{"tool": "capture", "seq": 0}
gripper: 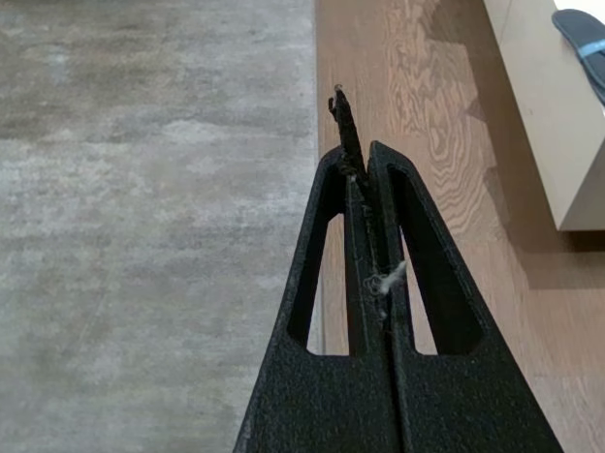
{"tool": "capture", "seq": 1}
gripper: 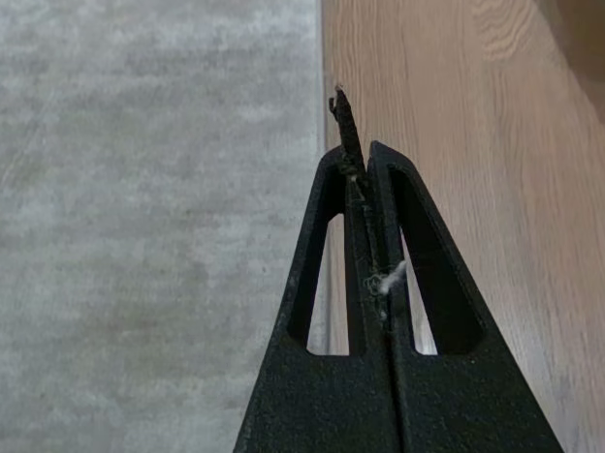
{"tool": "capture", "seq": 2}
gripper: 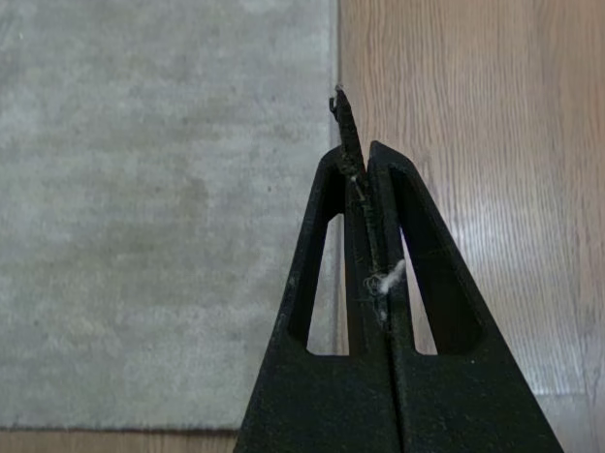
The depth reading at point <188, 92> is 0.8 meters.
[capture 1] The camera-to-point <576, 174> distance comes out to 0.9 meters.
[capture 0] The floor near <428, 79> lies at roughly 1.7 meters from the camera.
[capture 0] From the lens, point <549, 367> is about 1.2 meters away.
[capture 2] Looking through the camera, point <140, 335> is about 0.7 meters away.
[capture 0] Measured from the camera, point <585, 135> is 1.1 meters away.
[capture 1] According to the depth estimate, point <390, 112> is 1.0 meters from the camera.
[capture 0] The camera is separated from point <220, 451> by 1.1 meters.
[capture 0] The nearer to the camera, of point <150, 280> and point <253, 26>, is point <150, 280>.
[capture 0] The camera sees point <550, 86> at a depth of 1.2 meters.
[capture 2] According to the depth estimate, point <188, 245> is 0.7 meters from the camera.
